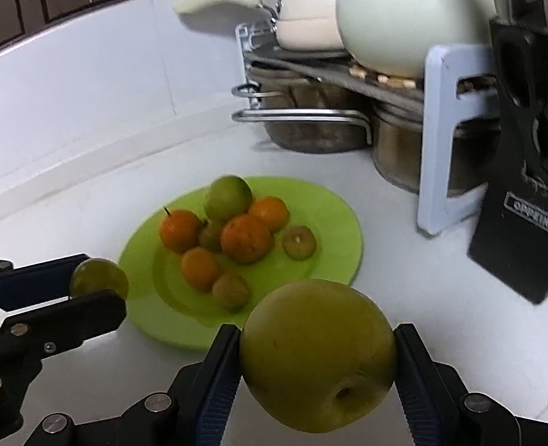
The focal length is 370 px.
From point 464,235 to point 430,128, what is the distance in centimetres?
12.4

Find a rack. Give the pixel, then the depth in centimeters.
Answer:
(442, 132), 24.4 centimeters

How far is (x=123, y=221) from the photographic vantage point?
16.55 inches

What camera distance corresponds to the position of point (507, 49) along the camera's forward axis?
0.167 m

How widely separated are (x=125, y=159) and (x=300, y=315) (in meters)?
0.538

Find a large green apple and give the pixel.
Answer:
[318, 356]

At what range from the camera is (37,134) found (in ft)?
1.601

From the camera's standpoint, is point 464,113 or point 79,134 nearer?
point 464,113

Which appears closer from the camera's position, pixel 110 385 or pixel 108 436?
pixel 108 436

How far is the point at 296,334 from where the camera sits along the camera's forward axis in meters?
0.100

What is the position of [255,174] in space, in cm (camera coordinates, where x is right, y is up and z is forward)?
(-2.4, 6.2, 46.5)

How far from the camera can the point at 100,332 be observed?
135mm

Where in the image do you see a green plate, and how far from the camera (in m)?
[335, 240], 0.311 m

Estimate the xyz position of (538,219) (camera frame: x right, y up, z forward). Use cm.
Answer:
(18.5, 0.4, 21.1)

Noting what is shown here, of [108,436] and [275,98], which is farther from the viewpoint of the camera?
[275,98]

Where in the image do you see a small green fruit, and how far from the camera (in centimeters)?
(96,277), 14.5 centimeters

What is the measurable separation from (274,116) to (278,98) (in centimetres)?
3.7

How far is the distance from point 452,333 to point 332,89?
0.311m

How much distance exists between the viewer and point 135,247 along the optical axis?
1.124 feet

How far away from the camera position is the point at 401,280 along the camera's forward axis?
0.281m

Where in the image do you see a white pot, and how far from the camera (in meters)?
(406, 1), 0.231 meters

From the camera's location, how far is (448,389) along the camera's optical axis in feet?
0.254

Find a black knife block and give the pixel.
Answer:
[544, 180]
